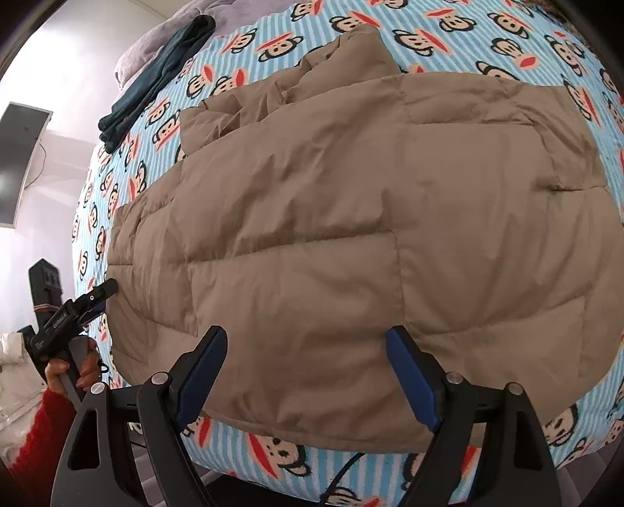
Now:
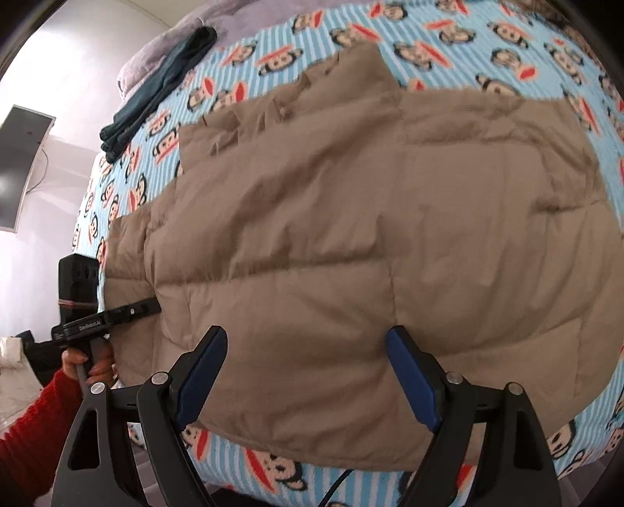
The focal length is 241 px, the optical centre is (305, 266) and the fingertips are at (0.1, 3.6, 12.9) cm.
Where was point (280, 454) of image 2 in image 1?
[283, 438]
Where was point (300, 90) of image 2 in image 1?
[301, 74]
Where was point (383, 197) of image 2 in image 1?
[386, 173]
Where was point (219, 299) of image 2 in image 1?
[222, 276]
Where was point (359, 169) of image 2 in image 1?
[362, 146]
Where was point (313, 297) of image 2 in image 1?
[318, 271]
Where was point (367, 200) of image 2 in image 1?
[371, 176]
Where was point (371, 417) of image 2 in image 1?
[377, 397]
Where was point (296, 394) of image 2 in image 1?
[301, 373]
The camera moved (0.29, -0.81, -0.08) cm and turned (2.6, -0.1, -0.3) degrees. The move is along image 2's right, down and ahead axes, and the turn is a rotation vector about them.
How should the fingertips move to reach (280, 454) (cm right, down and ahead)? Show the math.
Match in image 1: (283, 438)
Lens distortion: too large to triangulate
Depth by eye ≈ 13.9 cm
Right of the camera ≈ -1.9 cm
Down from the camera ≈ 14.1 cm
Offset = (right, down, depth) - fingertips = (-1.9, 14.1, 13.9) - (0.1, 3.6, 12.9) = (-2.0, 10.5, 1.0) cm
Would closing now pinch that exact spot? no
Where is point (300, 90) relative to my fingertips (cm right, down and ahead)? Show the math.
Match in image 1: (301, 74)
Lens distortion: too large to triangulate
Depth by eye ≈ 18.0 cm
Right of the camera ≈ -0.5 cm
Down from the camera ≈ -16.4 cm
Offset = (right, down, depth) - fingertips = (-0.5, -16.4, 18.0) - (0.1, 3.6, 12.9) = (-0.6, -20.0, 5.1) cm
Would closing now pinch that exact spot? no
